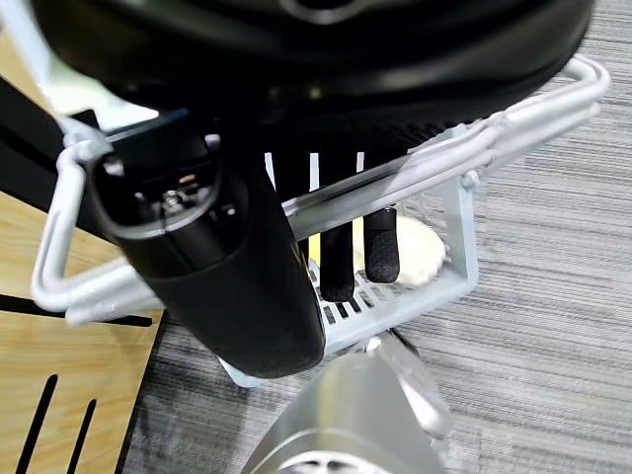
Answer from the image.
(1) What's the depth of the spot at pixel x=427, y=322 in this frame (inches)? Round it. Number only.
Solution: 25
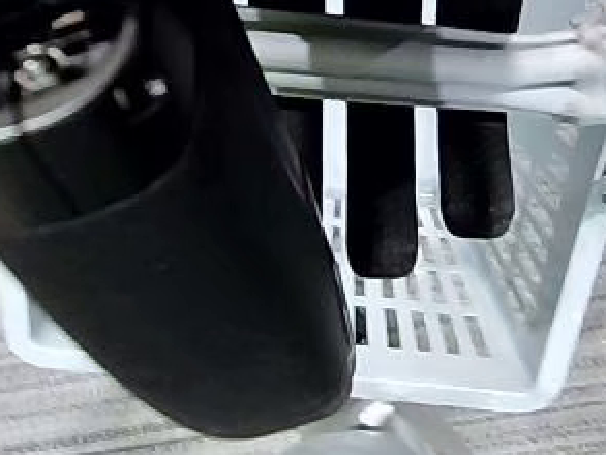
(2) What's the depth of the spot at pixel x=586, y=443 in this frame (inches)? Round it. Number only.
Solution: 25
